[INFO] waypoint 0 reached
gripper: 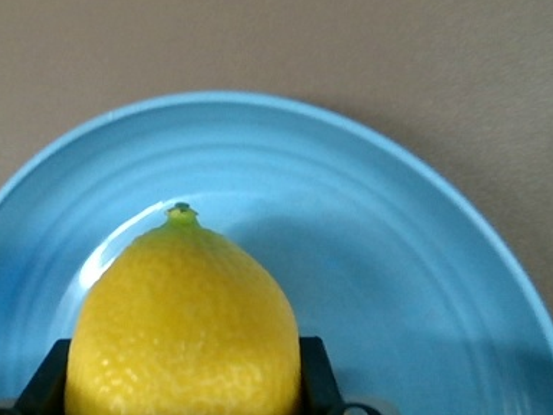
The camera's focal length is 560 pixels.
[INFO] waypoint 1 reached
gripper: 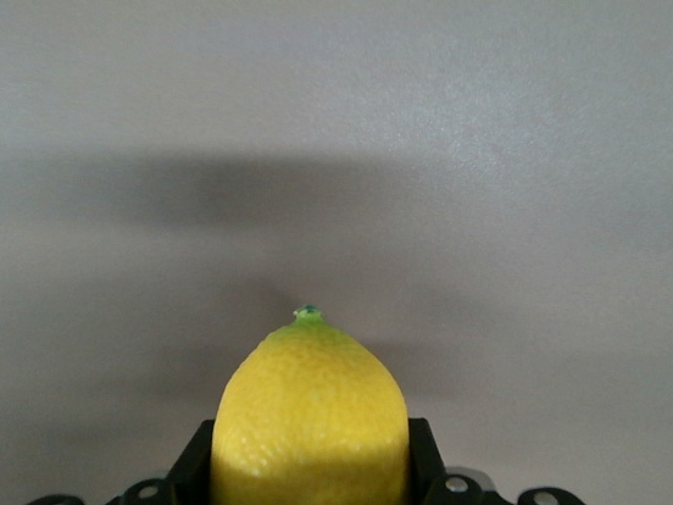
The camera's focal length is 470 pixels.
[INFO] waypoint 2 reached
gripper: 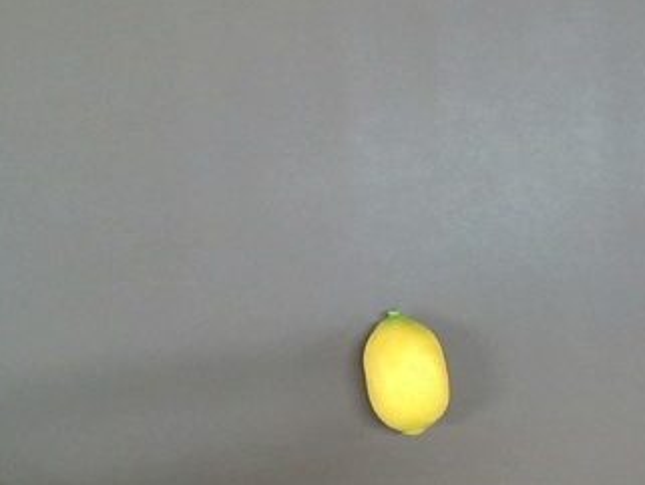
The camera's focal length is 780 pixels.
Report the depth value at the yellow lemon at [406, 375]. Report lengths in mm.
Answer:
537 mm.
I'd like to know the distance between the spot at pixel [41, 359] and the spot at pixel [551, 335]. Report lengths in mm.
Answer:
391 mm.
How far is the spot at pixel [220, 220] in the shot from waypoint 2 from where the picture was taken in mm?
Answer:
609 mm.
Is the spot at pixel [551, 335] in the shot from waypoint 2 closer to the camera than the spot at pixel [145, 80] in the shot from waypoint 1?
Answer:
No.
